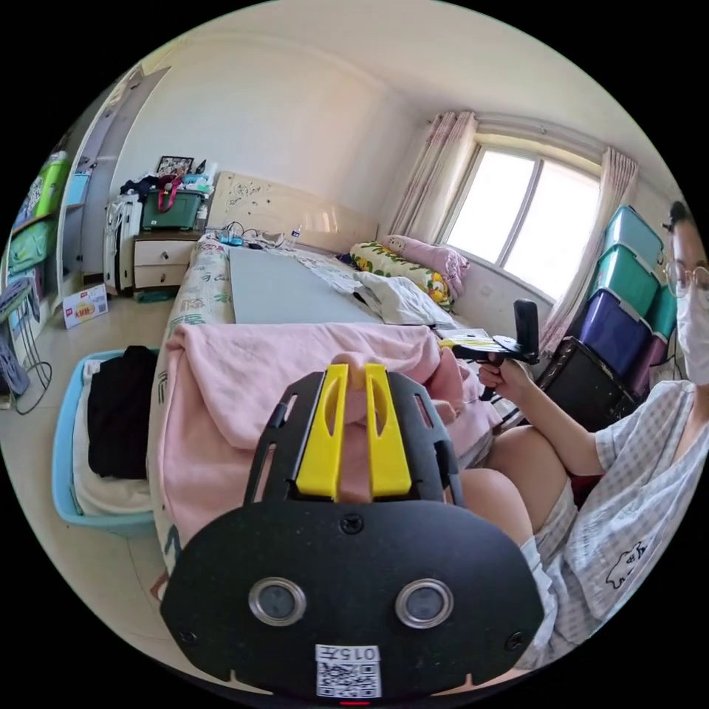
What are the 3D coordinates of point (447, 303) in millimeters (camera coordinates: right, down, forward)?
(831, -520, 1743)

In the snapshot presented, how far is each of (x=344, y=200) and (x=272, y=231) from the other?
0.973 m

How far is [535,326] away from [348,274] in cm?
148.2

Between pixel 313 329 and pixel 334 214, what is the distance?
2.391m

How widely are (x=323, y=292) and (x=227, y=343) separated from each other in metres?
0.619

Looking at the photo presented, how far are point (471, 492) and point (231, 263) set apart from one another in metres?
1.184

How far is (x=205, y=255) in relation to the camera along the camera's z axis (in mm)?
902

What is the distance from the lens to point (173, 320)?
1.311ft

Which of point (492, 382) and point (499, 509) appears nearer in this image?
point (499, 509)

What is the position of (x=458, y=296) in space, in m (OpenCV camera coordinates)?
(1.046, -0.656, 1.929)

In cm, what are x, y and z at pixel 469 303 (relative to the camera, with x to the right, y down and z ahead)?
(113.9, -57.7, 187.3)

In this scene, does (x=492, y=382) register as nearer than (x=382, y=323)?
Yes

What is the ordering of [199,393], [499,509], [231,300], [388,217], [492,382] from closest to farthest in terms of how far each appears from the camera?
[499,509], [199,393], [492,382], [231,300], [388,217]

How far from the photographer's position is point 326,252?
2283 mm

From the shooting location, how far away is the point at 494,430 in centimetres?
43.7

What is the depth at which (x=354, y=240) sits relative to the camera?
251.0 cm

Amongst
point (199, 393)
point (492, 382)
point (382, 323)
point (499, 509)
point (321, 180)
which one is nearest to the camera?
point (499, 509)

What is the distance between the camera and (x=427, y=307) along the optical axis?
0.898m

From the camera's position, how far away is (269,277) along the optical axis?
0.812 meters

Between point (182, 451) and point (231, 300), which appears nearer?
point (182, 451)

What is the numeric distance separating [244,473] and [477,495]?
0.267 meters

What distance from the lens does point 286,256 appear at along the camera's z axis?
138.6 cm

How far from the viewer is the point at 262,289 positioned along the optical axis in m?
0.666
